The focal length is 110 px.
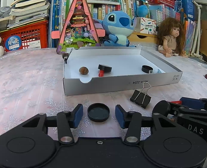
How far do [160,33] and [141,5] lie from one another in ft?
0.649

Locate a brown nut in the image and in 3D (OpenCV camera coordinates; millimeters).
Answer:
(83, 70), at (-46, -30, 256)

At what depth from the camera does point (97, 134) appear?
135mm

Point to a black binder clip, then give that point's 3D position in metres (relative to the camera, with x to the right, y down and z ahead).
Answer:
(141, 97), at (0.067, 0.024, 0.190)

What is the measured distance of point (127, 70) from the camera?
0.301 metres

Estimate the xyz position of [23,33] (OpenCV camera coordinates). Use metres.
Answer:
(-0.379, -0.236, 0.389)

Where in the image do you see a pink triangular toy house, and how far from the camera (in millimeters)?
(79, 25), 395 millimeters

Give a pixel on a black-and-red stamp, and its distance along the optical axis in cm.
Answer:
(104,69), 26.5 cm

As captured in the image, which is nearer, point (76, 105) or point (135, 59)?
point (76, 105)

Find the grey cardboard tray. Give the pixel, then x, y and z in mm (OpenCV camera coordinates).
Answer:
(123, 83), at (38, -1, 209)

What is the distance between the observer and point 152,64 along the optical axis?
368 mm

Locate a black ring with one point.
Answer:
[147,68]

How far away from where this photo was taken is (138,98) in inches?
7.52

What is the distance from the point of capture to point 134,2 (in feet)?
1.717

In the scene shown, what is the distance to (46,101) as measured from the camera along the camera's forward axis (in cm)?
17.4

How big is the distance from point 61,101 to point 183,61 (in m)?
0.591

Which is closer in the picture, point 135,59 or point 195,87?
point 195,87

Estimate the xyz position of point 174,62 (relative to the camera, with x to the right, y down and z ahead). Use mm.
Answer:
(330, -95, 432)

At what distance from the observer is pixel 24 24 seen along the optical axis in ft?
1.173

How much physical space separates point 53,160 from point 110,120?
123mm

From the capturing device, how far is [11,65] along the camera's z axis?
0.289 metres

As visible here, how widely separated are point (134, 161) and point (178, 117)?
0.104 metres

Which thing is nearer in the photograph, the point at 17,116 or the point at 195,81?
the point at 17,116
